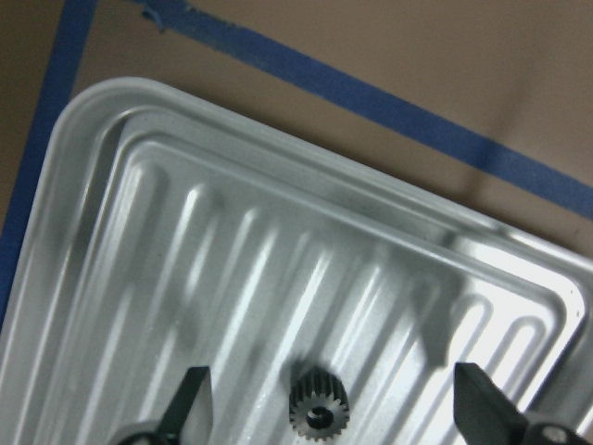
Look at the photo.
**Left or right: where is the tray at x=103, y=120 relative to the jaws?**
left

